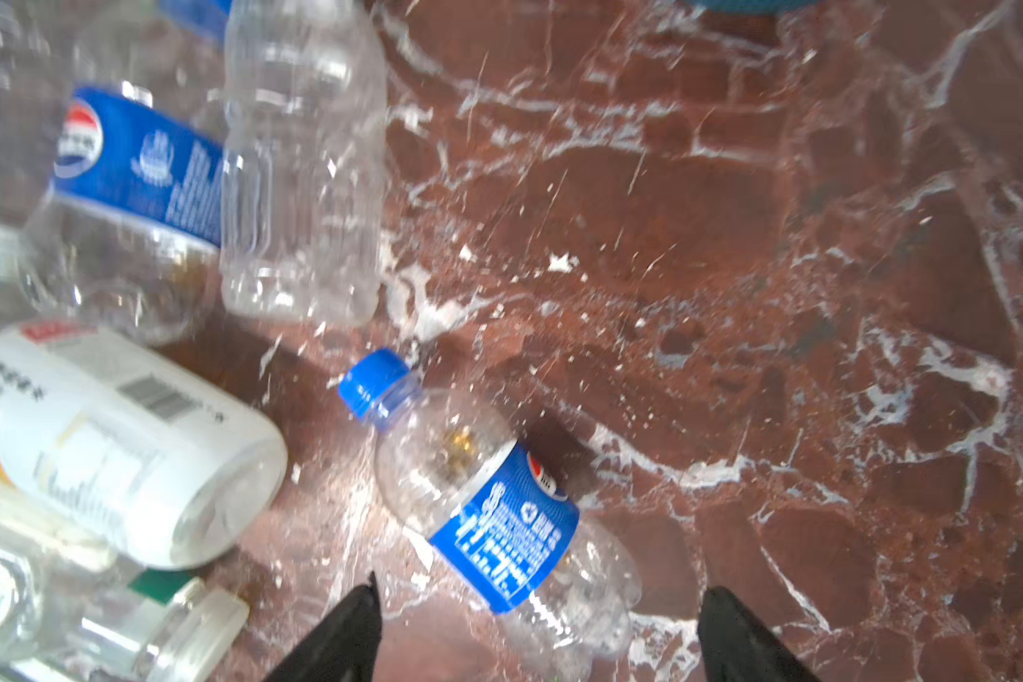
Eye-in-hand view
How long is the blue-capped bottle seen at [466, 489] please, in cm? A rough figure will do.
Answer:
16 cm.
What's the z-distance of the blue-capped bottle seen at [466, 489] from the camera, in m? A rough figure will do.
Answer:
0.16 m.
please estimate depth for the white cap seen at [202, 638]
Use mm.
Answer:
190 mm.
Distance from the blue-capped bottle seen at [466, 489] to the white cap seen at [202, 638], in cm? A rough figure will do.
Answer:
15 cm.
